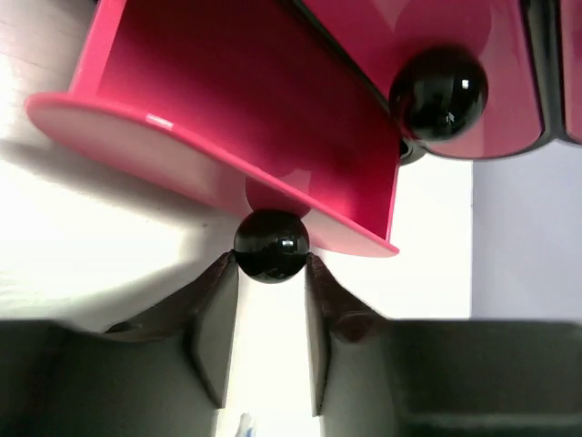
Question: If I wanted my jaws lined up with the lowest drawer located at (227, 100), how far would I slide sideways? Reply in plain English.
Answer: Roughly 19 mm to the left for the lowest drawer located at (227, 100).

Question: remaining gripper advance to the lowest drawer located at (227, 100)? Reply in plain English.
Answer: Roughly 53 mm.

